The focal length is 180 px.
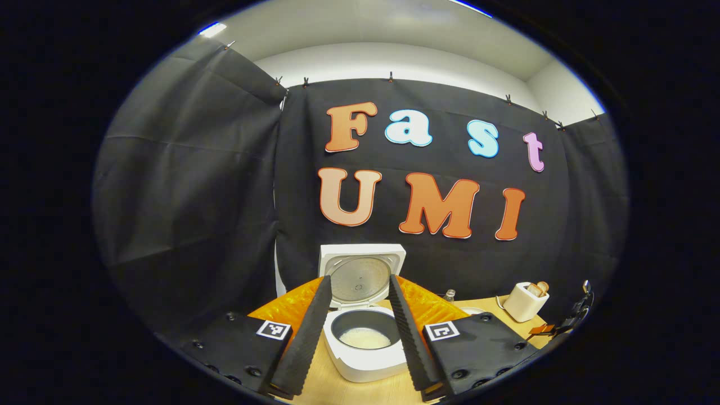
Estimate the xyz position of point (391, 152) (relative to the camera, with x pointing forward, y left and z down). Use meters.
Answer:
(0.821, -0.161, -0.285)

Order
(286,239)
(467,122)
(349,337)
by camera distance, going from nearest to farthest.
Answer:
1. (349,337)
2. (467,122)
3. (286,239)

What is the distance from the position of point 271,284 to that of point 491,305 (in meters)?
1.28

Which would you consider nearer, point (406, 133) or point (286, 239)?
point (406, 133)

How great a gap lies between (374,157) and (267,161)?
591mm

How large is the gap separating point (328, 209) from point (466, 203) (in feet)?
2.25

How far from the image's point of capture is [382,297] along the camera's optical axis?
497 millimetres

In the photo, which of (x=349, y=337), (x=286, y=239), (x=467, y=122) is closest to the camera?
(x=349, y=337)

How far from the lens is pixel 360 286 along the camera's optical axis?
18.33 inches

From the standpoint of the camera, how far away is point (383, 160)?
831 millimetres

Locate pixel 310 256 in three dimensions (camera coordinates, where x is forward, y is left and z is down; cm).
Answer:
(100.4, 28.6, 35.0)

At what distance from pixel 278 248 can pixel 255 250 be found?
18.9cm

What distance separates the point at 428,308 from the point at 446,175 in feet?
2.63

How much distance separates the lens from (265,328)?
0.06m

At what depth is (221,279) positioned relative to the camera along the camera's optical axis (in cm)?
57.0

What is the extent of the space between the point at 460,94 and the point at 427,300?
3.716 feet

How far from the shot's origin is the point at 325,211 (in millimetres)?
923

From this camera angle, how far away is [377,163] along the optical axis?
0.84m

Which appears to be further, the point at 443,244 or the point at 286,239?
the point at 286,239

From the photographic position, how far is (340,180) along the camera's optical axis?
889 mm

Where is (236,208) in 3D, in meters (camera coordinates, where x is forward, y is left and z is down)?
(0.702, 0.569, 0.021)

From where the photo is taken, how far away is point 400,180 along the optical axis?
0.81 meters

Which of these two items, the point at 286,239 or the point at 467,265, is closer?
the point at 467,265
